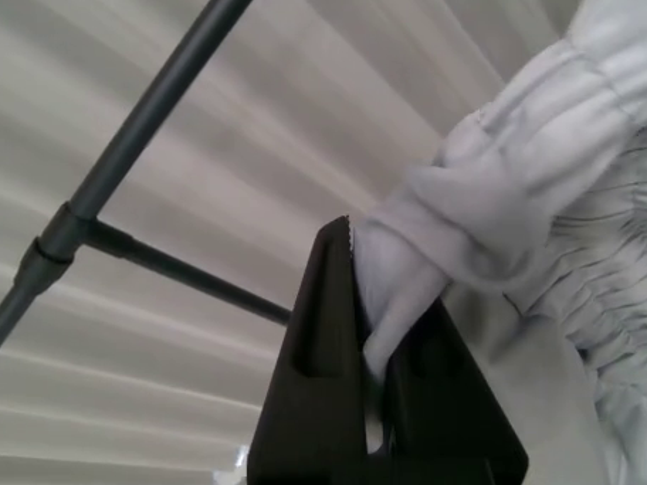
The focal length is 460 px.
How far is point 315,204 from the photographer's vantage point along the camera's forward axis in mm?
1254

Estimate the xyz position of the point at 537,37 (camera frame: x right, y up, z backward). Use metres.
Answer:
(0.555, 0.532, -1.191)

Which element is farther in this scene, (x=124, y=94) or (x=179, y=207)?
(x=179, y=207)

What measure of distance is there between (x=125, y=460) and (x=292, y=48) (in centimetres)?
135.2

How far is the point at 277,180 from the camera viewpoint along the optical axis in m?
1.167

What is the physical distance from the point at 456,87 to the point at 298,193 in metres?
0.499

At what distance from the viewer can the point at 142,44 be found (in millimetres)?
875

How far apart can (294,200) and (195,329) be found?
480 millimetres

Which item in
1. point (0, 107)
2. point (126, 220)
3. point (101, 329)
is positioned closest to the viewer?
point (0, 107)

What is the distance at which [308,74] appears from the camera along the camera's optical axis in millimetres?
1051

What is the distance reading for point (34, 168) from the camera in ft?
2.985

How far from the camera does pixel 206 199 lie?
1.115 metres

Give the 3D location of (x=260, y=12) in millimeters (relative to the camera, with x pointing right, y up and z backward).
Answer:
(-125, 462, -917)

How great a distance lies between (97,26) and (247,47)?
28.7 cm

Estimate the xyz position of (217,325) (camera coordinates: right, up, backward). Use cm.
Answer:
(-30.9, -24.4, -134.9)

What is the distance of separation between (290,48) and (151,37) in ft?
0.950

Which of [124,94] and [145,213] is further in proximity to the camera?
[145,213]

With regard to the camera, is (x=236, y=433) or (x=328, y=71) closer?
(x=328, y=71)

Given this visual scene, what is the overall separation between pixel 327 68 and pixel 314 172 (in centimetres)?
26.0

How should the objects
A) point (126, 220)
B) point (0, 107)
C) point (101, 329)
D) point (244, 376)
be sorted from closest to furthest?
point (0, 107) → point (126, 220) → point (101, 329) → point (244, 376)

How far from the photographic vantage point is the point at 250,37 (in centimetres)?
95.7

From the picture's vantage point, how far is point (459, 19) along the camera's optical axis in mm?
1087

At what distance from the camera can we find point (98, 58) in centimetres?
85.8
